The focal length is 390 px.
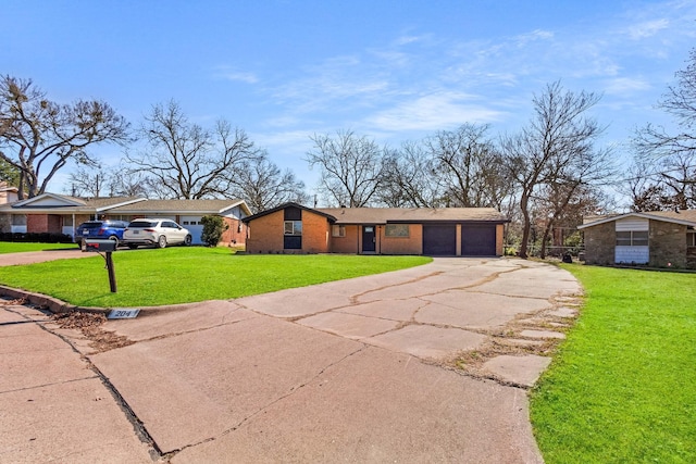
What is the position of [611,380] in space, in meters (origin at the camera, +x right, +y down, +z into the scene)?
(2.37, 1.34, 3.54)

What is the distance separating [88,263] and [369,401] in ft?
43.2

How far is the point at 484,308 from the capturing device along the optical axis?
7160 millimetres

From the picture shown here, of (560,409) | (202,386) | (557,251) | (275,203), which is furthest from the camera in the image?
(275,203)

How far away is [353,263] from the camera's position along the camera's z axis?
1532 cm

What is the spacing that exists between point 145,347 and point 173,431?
246 cm

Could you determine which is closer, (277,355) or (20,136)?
(277,355)

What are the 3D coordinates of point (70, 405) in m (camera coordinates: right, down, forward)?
(-2.35, 1.47, 3.34)

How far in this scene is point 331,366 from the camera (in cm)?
415

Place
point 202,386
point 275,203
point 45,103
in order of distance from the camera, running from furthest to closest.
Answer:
point 275,203
point 45,103
point 202,386

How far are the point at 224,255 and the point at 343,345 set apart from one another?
48.2ft

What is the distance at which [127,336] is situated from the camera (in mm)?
5516

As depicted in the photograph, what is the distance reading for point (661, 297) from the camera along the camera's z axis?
27.4 feet

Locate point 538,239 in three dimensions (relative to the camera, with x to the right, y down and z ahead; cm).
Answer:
(1795, 72, 3712)

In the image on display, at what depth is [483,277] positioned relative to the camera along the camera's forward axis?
12.2m

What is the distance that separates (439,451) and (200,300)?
568cm

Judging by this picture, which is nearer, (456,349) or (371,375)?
(371,375)

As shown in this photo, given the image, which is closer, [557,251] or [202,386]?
[202,386]

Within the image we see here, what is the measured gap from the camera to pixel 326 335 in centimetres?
527

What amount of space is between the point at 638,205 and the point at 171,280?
39388mm

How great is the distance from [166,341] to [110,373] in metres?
1.06

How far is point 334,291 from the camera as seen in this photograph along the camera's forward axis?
873cm

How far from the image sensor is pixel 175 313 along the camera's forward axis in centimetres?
655
